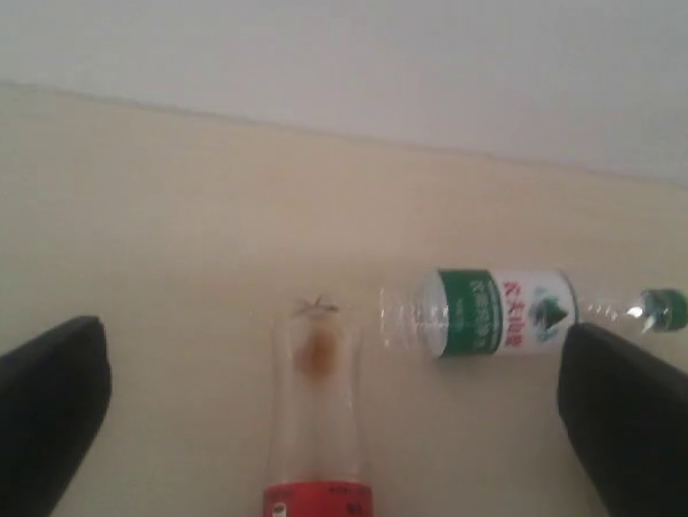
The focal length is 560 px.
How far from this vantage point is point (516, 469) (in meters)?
0.384

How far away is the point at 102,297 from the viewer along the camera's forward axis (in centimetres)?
41.9

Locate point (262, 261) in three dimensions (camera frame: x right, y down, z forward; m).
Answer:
(-0.066, 0.002, 0.452)

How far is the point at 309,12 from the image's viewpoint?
0.422 metres

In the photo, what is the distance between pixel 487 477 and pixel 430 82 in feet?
1.015

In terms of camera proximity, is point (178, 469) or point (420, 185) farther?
point (420, 185)

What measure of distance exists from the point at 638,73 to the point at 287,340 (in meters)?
0.351

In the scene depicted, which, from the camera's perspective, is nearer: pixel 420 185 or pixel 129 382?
pixel 129 382

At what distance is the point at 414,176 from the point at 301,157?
0.107 m

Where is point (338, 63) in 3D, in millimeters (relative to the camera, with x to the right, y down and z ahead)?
(-4, -163, 464)

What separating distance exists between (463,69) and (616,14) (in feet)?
0.379

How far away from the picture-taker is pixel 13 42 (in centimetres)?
47.4

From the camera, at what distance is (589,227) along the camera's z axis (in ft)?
1.673

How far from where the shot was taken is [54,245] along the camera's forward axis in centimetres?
44.0

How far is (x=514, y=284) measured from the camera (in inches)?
15.33

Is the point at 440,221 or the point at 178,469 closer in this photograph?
the point at 178,469

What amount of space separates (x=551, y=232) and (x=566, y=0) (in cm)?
19.4

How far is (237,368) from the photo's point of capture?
0.401 m

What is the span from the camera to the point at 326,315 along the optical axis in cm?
43.1

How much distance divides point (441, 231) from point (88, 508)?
32.5cm

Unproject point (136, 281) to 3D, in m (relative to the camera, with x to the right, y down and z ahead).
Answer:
(-0.157, 0.017, 0.429)
